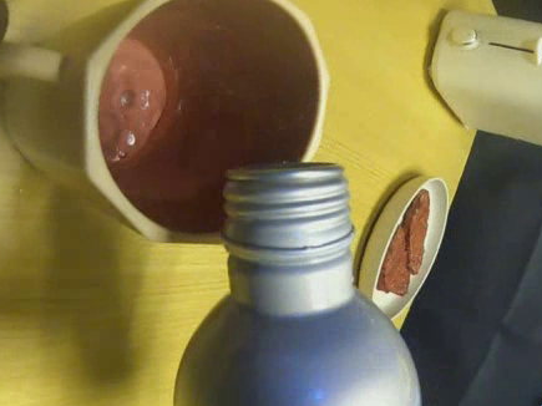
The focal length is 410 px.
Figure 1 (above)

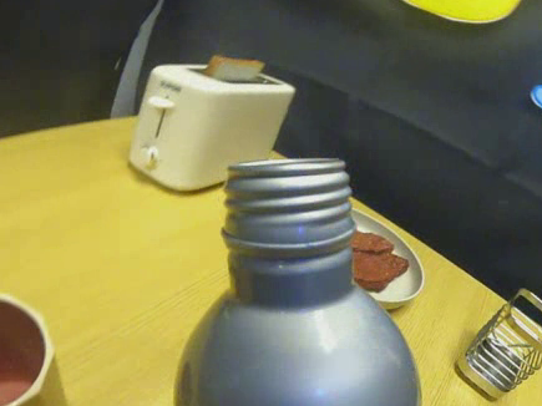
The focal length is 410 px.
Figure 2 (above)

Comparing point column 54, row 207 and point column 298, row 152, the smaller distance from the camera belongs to point column 54, row 207.
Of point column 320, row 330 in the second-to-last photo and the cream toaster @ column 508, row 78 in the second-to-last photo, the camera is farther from the cream toaster @ column 508, row 78 in the second-to-last photo.
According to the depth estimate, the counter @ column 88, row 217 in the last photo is 0.48 m from the camera.
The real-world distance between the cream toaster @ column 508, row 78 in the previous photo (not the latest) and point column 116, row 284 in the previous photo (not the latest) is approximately 0.48 m.
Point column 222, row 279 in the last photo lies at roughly 0.42 m from the camera.
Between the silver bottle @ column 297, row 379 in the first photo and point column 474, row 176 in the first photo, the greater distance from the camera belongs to point column 474, row 176 in the first photo.
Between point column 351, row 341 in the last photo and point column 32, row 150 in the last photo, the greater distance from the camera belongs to point column 32, row 150 in the last photo.
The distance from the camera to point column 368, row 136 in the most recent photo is 0.77 m.
